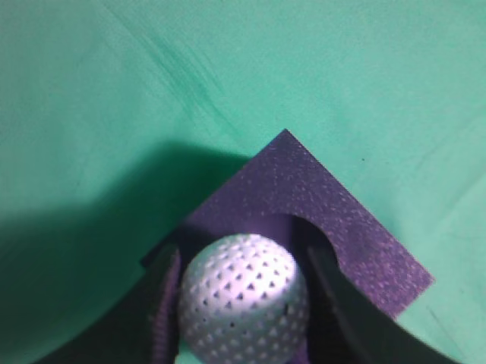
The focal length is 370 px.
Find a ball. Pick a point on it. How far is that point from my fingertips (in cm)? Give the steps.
Where the fingertips would meet: pixel (241, 246), depth: about 12.1 cm
Ball: pixel (243, 303), depth: about 9.5 cm
Forward = object depth - fingertip depth = 9.5 - 12.1 = -2.6 cm
Right of the fingertips: about 0.1 cm
Down from the fingertips: about 0.9 cm
Distance = sqrt(forward^2 + right^2 + down^2) = sqrt((-2.6)^2 + 0.1^2 + 0.9^2) = 2.8 cm
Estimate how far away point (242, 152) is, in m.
0.246
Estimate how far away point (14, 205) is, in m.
0.253
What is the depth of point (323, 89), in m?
0.250
